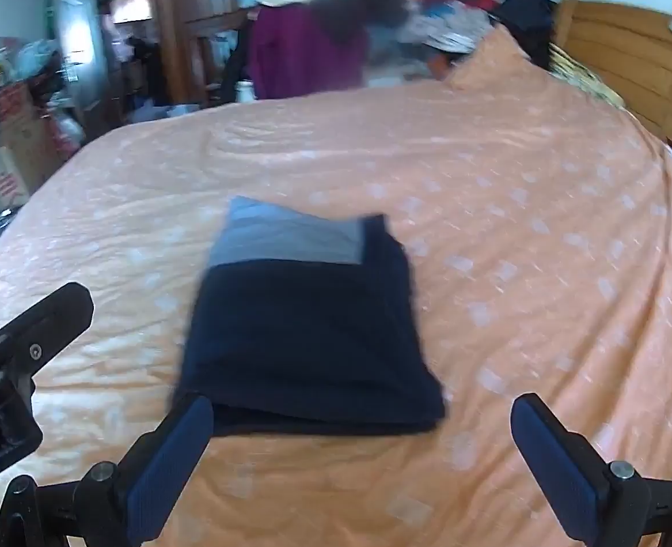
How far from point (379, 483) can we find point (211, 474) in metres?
0.148

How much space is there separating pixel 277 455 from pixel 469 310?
26.1 cm

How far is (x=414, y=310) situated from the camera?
1.260 feet

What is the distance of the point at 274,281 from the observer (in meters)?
0.401

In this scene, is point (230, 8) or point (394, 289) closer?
point (394, 289)

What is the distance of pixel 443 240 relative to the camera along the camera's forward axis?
19.15 inches

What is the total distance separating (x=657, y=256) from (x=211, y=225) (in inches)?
28.19

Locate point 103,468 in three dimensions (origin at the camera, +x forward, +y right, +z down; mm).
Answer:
(62, -58, 46)

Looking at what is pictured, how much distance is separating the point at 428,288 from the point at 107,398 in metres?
0.404

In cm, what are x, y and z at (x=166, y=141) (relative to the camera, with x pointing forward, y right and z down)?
(87.4, -48.5, -37.6)

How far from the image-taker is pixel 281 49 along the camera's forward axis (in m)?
1.298

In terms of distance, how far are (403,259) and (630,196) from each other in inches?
18.39

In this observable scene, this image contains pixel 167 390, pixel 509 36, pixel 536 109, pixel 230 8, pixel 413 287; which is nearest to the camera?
pixel 167 390

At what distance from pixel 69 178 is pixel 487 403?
111.9cm

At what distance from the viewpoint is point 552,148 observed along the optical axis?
0.625m

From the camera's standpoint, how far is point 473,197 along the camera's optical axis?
0.554m

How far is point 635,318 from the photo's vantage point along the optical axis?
331 mm

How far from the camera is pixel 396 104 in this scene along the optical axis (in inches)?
36.28

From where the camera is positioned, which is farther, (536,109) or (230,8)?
(230,8)

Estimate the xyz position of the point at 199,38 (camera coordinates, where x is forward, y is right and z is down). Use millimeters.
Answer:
(1633, -823, -1377)

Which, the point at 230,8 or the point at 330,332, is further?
the point at 230,8

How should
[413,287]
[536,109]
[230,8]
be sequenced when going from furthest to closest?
[230,8] → [536,109] → [413,287]

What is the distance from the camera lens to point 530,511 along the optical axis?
215 mm
